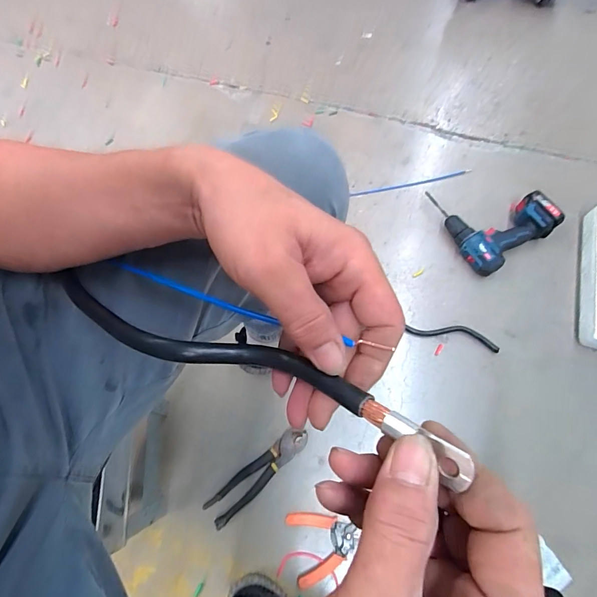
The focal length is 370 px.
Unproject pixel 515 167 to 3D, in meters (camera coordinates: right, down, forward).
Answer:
(0.539, -0.325, 0.930)

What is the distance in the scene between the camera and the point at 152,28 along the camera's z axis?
1266 mm

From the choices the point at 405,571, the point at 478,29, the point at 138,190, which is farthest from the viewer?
the point at 478,29

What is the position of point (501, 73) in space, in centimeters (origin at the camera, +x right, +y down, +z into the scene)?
(56.6, -62.8, 104.7)

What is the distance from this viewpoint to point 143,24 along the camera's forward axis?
4.133 feet

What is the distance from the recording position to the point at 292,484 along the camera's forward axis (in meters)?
0.70

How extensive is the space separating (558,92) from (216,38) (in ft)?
3.45

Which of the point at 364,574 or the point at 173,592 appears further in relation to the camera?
the point at 173,592

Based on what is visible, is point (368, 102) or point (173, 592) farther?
point (368, 102)

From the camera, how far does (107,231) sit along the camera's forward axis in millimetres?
256

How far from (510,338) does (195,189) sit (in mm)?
771

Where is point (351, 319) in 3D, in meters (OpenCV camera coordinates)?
(0.031, 0.012, 0.215)

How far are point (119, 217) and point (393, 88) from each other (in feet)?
3.27

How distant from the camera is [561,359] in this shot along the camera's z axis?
76.6 cm

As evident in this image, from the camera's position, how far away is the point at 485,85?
1.03 m

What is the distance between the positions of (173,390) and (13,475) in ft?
1.42

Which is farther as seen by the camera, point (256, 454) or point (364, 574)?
point (256, 454)

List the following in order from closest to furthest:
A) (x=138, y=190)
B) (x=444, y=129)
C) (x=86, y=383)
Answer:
(x=138, y=190) < (x=86, y=383) < (x=444, y=129)

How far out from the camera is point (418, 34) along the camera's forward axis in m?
1.11

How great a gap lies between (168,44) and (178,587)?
1496mm

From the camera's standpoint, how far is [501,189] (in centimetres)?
90.1

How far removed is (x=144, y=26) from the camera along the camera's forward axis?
1258 mm

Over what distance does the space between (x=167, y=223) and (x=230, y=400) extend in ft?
1.84
